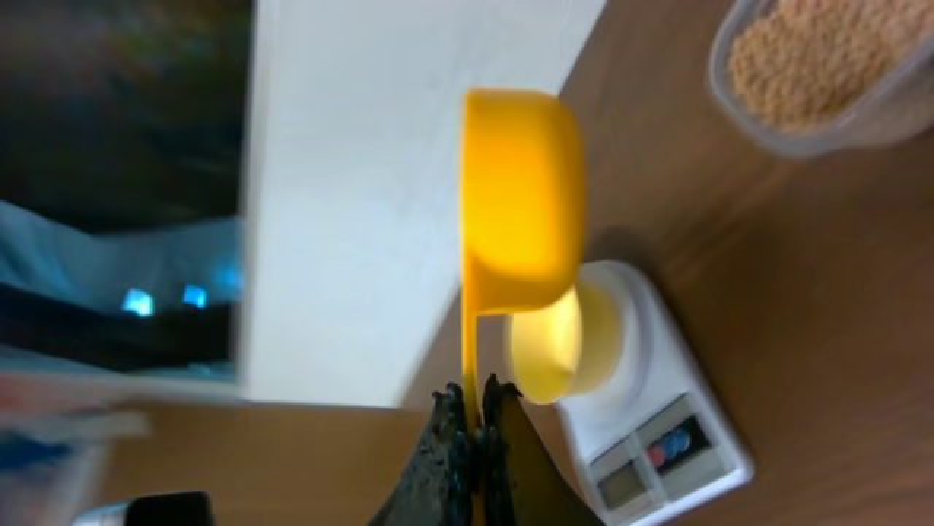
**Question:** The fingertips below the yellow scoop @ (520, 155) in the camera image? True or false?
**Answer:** True.

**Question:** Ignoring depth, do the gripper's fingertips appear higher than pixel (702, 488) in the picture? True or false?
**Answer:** True.

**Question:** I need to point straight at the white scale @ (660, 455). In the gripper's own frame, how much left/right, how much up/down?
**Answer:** Right 5.7 inches; down 8.0 inches.

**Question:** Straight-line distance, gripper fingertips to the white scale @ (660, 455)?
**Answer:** 12.3 inches.

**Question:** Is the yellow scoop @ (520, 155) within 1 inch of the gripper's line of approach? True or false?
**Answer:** False.

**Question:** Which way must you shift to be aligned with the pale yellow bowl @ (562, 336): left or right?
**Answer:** Right.

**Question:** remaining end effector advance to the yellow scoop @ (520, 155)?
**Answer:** 1.0 inches.

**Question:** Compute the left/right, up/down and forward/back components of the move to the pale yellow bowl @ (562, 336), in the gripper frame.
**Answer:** Right 3.6 inches; down 7.1 inches; forward 12.1 inches.

